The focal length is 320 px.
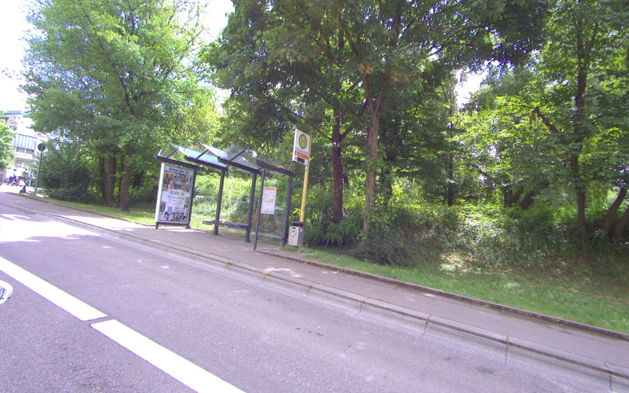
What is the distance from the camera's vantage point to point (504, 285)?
323 inches

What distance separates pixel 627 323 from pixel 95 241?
1112 centimetres

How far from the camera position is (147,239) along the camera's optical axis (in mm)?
8305

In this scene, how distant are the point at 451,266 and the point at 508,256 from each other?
1933mm

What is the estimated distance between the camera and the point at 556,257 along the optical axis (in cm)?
1035

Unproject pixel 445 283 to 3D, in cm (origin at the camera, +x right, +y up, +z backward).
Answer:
(302, -174, -753)

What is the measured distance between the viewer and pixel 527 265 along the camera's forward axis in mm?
9977

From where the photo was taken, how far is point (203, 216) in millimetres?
17263

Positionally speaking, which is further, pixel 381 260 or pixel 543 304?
pixel 381 260

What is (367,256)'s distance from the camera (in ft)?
30.9

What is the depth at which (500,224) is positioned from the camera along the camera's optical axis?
41.5 feet

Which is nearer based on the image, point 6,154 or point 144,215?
point 144,215

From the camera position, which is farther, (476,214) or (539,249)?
(476,214)

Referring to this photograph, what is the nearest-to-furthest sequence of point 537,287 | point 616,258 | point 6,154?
1. point 537,287
2. point 616,258
3. point 6,154

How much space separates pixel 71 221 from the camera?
10.2 meters

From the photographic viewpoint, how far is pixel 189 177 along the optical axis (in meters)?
12.1

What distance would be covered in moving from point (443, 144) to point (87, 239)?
10727 millimetres

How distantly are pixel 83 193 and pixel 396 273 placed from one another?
19.1 meters

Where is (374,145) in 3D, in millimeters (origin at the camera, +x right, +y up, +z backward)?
(1753, 1711, -9607)

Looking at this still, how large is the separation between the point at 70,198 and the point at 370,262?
17.9 metres

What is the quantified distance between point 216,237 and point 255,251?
2.63m

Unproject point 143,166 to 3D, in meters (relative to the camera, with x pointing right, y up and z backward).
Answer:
(-8.52, 1.82, -15.95)

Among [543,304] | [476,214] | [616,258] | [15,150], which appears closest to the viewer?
[543,304]
